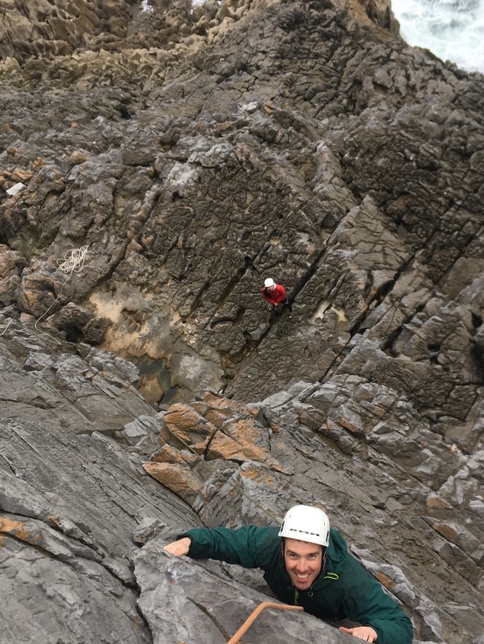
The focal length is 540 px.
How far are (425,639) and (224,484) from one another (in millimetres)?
3867

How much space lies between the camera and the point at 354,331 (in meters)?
16.0

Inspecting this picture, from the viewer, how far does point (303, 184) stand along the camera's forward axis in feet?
61.4

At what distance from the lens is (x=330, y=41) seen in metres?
25.2

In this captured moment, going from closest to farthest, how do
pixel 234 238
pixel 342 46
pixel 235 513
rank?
pixel 235 513
pixel 234 238
pixel 342 46

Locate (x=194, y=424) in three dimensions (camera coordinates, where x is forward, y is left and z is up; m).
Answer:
(11.83, 1.02, -2.25)

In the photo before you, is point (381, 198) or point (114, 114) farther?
point (114, 114)

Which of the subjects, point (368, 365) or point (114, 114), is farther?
point (114, 114)

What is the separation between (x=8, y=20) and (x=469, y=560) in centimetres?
3446

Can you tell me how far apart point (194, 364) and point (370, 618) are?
12.4 meters

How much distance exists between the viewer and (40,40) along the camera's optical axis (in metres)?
31.4

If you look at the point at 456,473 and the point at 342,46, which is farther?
the point at 342,46

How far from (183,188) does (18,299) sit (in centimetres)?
651

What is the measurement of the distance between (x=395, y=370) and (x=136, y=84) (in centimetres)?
2197

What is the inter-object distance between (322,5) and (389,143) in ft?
36.6

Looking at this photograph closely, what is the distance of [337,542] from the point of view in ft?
16.3

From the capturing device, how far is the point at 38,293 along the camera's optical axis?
17.4 m

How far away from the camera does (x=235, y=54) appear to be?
87.7 ft

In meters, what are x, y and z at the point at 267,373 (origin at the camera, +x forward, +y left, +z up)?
(16.23, -0.79, -1.55)

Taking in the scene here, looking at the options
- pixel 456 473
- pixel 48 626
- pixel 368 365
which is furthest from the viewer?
pixel 368 365

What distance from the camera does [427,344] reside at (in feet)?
50.3

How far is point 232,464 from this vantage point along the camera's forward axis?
425 inches

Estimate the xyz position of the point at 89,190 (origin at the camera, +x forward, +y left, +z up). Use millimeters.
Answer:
(19808, 5403, 4684)
